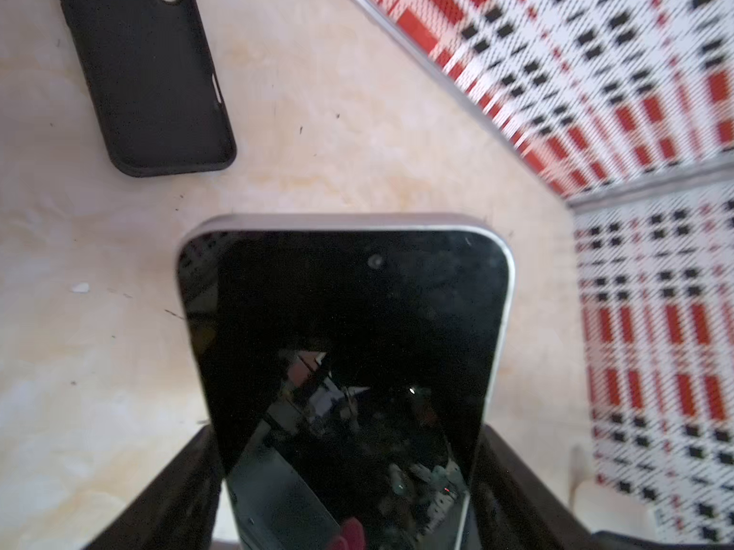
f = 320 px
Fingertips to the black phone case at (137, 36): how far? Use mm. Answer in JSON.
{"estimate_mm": 245}
